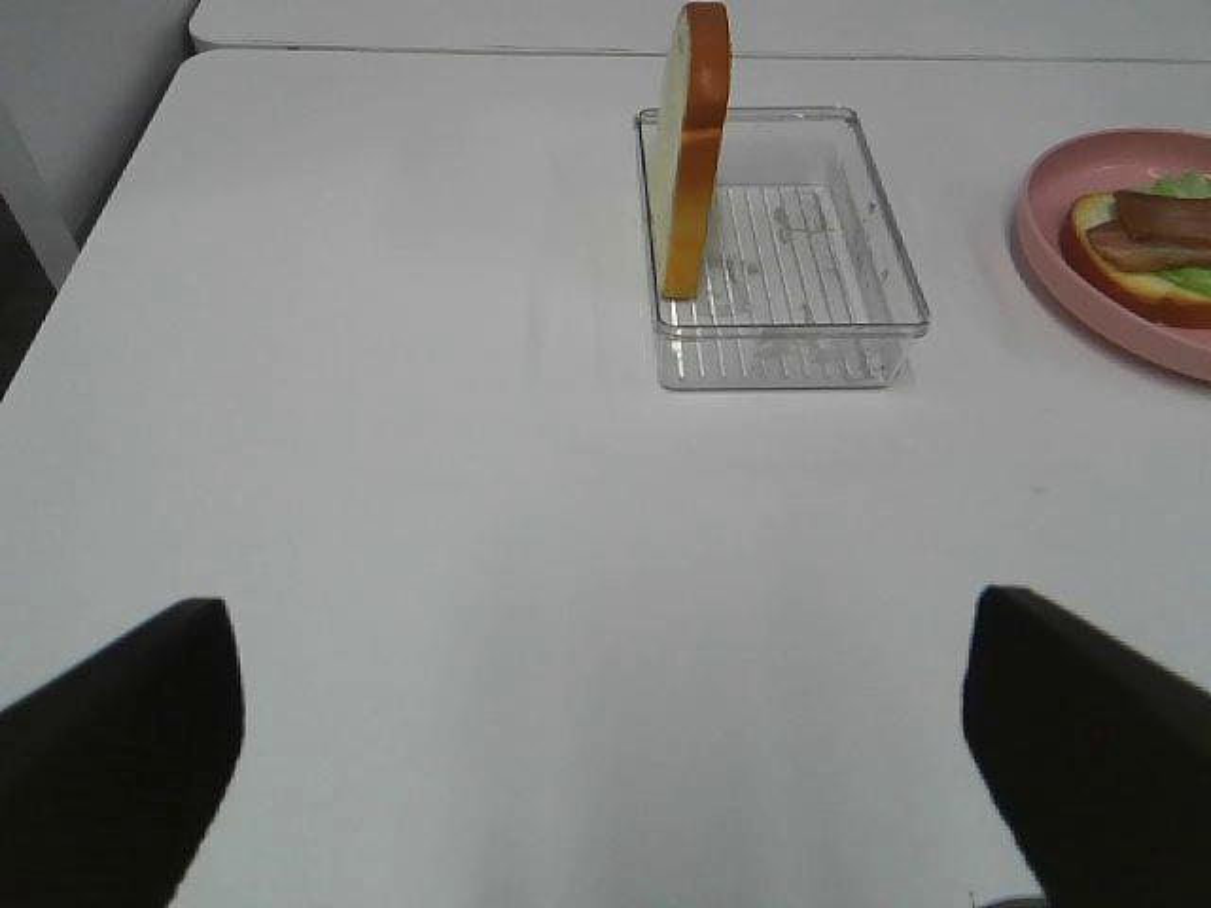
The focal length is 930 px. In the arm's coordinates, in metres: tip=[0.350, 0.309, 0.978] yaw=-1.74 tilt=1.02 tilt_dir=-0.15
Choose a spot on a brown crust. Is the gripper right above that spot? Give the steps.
Brown crust: at (708, 89)
Spot straight below the gripper: below the picture
Error right in the picture ~ 0.049 m
Error up in the picture ~ 0.341 m
Picture right, in the arm's axes = (cos(yaw), sin(yaw)) = (cos(-1.74), sin(-1.74)) = (-0.168, -0.986)
Picture up, in the arm's axes = (-sin(yaw), cos(yaw)) = (0.986, -0.168)
Move = error right * picture right + error up * picture up = 0.049 * (-0.168, -0.986) + 0.341 * (0.986, -0.168) = (0.328, -0.106) m
Goal = tip + move = (0.350, 0.309) + (0.328, -0.106) = (0.678, 0.203) m
Length of the move = sqrt(0.328**2 + (-0.106)**2) = 0.345 m
Lined up (within 0.02 m)? 0.345 >= 0.02, so no
